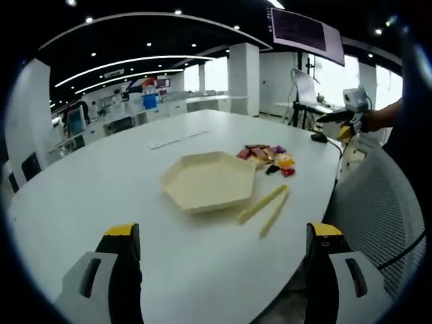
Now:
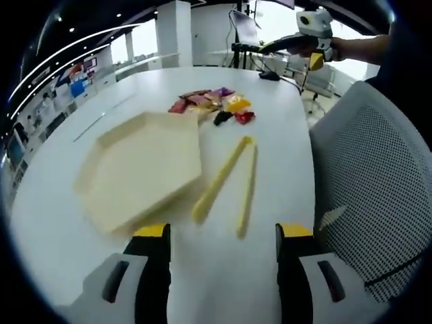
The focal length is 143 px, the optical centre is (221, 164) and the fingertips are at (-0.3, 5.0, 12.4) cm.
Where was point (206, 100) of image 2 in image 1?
[264, 154]
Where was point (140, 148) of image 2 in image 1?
[213, 174]
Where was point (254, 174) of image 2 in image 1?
[281, 206]
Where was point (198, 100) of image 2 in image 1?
[258, 152]
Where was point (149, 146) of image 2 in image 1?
[220, 175]
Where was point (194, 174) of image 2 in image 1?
[246, 196]
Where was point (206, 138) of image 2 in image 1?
[257, 180]
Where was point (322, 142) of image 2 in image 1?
[340, 199]
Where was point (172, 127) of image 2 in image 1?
[237, 167]
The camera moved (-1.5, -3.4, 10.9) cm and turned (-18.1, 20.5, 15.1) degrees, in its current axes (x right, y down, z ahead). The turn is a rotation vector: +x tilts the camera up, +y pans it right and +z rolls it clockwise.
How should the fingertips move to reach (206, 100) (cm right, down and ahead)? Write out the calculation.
Match in image 1: (264, 154)
Lens distortion: small
With the camera's turn undone = (264, 154) rotated by (18.1, -20.5, -15.1) degrees = (203, 103)
Disparity in x = 203 − 206 = -3 px, too small to triangulate
Depth ≈ 28.5 cm
Right of the camera ≈ -3.4 cm
Down from the camera ≈ -13.6 cm
Offset = (right, down, depth) − fingertips = (-3.4, -13.6, 28.5) − (-0.3, 5.0, 12.4) = (-3.1, -18.6, 16.1) cm
Between the fingers? no
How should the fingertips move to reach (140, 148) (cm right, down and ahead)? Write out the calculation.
Match in image 1: (213, 174)
Lens distortion: too large to triangulate
Depth ≈ 20.4 cm
Right of the camera ≈ -13.1 cm
Down from the camera ≈ -2.6 cm
Offset = (right, down, depth) − fingertips = (-13.1, -2.6, 20.4) − (-0.3, 5.0, 12.4) = (-12.8, -7.6, 8.0) cm
Between the fingers? no
